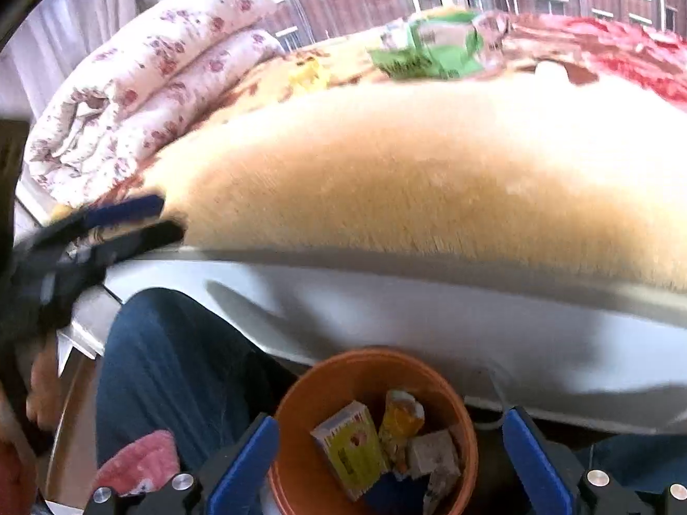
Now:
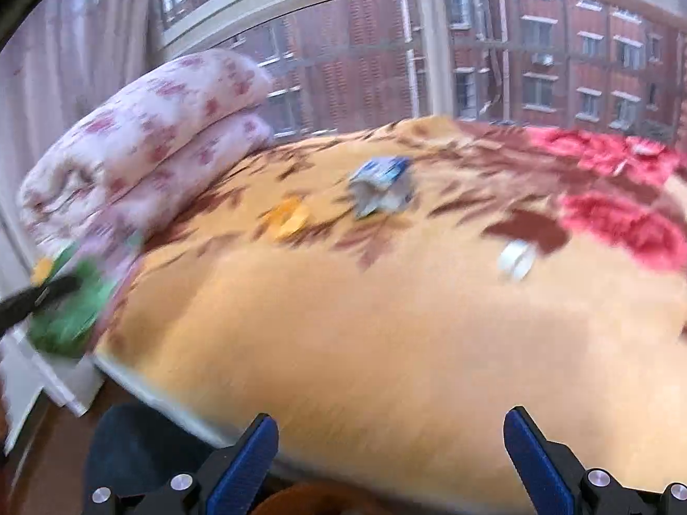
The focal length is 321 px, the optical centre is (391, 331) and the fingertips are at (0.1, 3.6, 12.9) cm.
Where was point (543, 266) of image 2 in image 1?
[577, 90]
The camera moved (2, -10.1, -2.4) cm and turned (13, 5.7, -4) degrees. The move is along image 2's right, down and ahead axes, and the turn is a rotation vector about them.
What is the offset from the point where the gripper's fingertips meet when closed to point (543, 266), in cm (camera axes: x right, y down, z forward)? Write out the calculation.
Match in image 1: (577, 90)
Lens distortion: too large to triangulate
Estimated depth ≈ 28.5 cm
Right of the camera ≈ 14.9 cm
Down from the camera ≈ -6.4 cm
From the fingertips = (right, down, depth) - fingertips = (14.9, -6.4, 28.5) - (0.1, 3.6, 12.9) = (14.8, -10.0, 15.6) cm
Between the fingers? no
